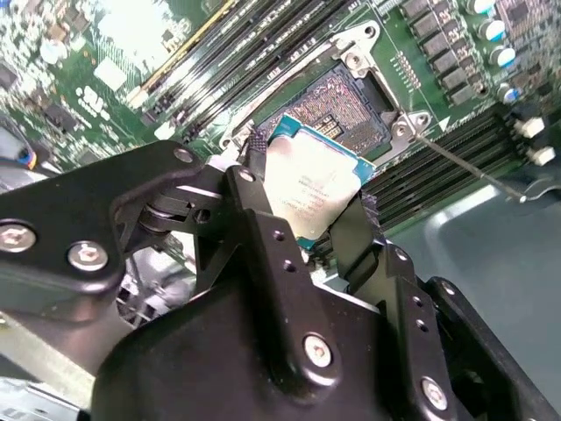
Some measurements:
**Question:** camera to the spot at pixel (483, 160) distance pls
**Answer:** 19.9 centimeters.

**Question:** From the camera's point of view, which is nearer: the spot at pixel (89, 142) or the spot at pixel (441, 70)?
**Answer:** The spot at pixel (441, 70).

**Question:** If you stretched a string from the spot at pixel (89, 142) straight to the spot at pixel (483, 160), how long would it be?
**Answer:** 22.9 centimeters.

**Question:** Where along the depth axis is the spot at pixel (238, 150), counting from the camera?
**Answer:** 20.2 centimeters.

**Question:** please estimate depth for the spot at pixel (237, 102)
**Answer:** 18.5 centimeters.

